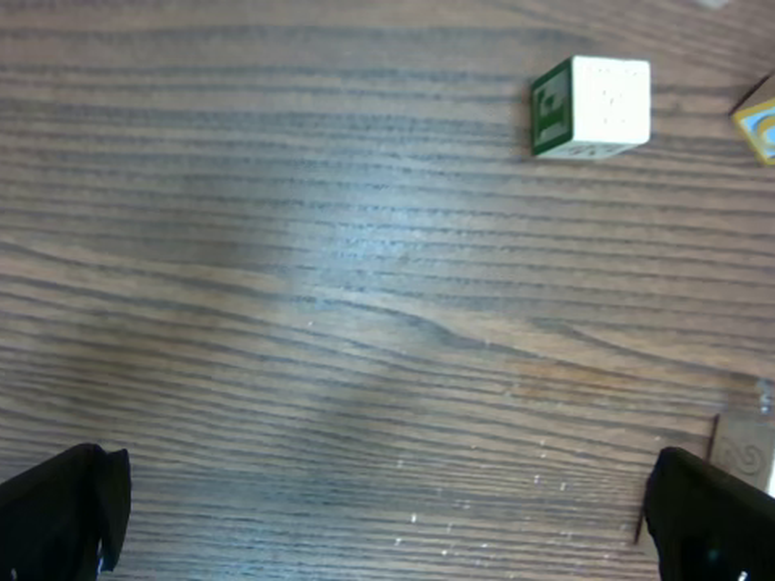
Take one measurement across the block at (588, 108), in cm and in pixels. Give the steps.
True size: about 4.2 cm
Edges: (532, 108), (649, 108)
Apparent size = 649 - 532 = 117 px
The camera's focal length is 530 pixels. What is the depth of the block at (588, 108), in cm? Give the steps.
Depth = focal length * true size / apparent size = 530 * 4.2 / 117 = 19.0 cm
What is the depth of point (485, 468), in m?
0.210
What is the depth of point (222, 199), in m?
0.188
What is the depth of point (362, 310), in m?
0.199
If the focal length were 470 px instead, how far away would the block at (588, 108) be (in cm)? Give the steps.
Depth = focal length * true size / apparent size = 470 * 4.2 / 117 = 16.9 cm
